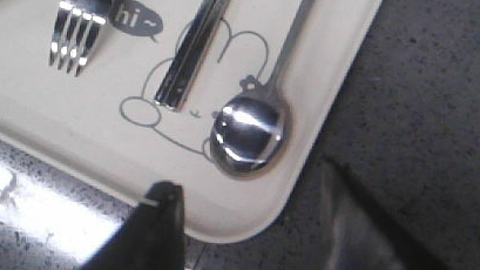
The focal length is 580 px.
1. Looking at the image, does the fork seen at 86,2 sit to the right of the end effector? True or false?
false
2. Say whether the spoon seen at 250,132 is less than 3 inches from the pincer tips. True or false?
false
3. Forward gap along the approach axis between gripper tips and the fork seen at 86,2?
Roughly 7.3 inches ahead of the tips.
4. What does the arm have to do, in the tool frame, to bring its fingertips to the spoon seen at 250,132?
It's 0.1 inches left, 2.5 inches down and 6.3 inches forward.
